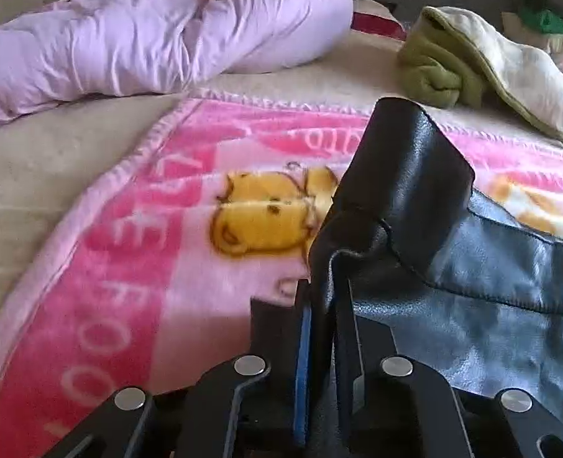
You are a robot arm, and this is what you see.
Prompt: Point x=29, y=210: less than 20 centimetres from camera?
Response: no

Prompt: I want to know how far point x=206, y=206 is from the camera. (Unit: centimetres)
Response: 36.4 centimetres

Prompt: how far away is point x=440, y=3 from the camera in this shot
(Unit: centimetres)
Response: 149.0 centimetres

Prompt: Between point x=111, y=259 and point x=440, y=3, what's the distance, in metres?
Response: 1.843 metres

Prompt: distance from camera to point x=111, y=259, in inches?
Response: 12.1 inches

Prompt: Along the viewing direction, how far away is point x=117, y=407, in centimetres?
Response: 6.7 centimetres

